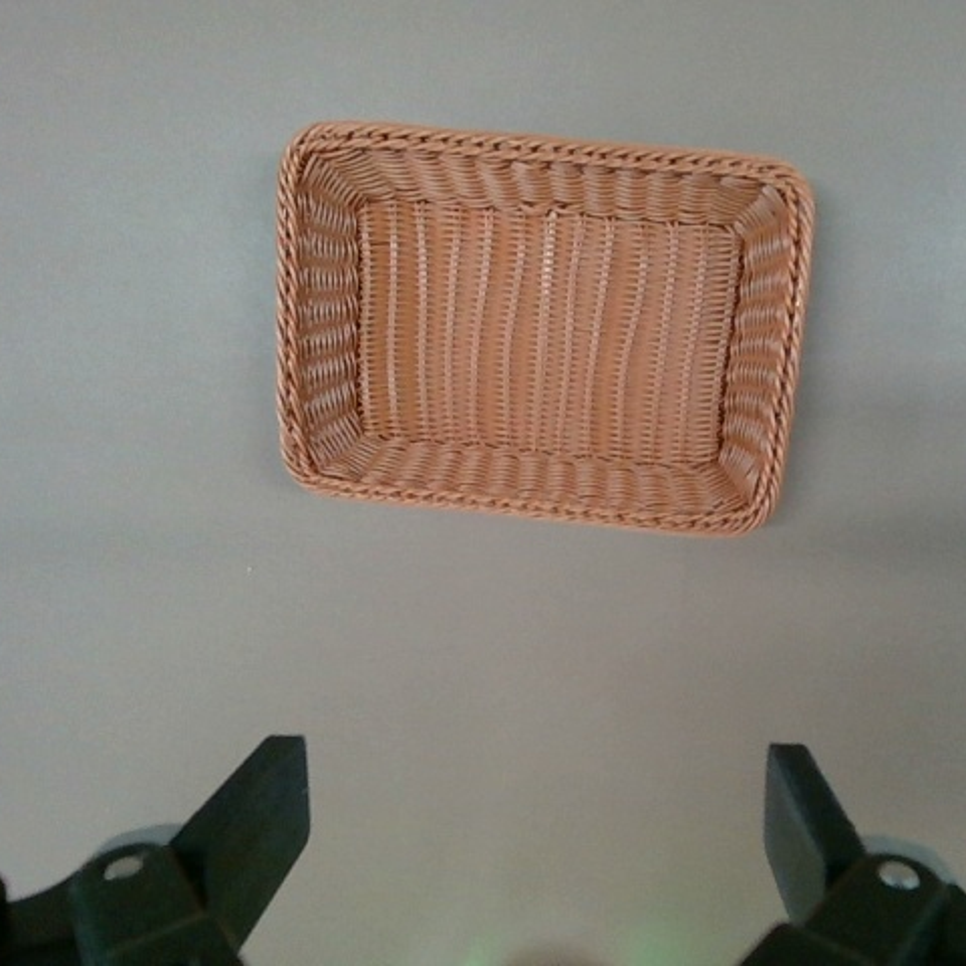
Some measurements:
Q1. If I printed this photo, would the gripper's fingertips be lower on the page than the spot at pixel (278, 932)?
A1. No.

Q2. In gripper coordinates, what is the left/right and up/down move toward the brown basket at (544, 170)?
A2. You'd move 1.9cm left and 24.0cm up.

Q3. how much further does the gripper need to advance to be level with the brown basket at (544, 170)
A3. 36.3cm along the approach axis.

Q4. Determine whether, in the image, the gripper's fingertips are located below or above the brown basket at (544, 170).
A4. The gripper's fingertips appear below the brown basket at (544, 170) in the image.

